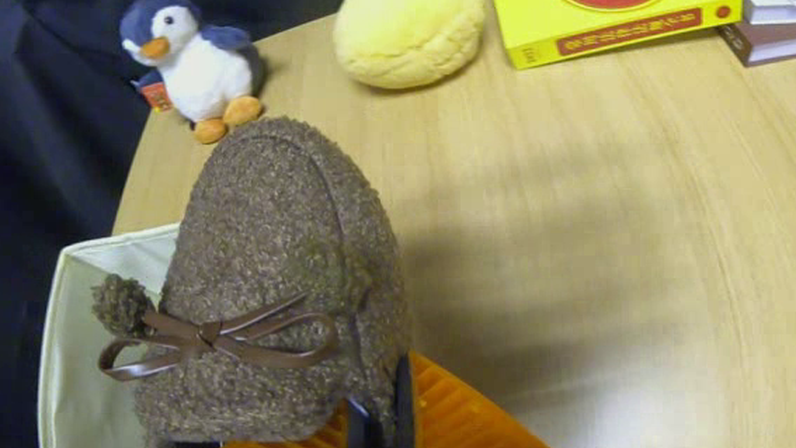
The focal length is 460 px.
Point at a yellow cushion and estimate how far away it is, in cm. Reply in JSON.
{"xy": [409, 23], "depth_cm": 43.8}
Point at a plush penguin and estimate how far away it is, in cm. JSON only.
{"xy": [195, 63], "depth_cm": 53.7}
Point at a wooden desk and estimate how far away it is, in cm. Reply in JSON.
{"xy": [708, 239], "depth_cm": 31.3}
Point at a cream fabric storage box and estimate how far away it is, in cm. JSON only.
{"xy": [80, 379], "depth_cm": 28.5}
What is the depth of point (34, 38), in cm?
71.5
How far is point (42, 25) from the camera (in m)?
0.723
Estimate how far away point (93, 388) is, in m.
0.291
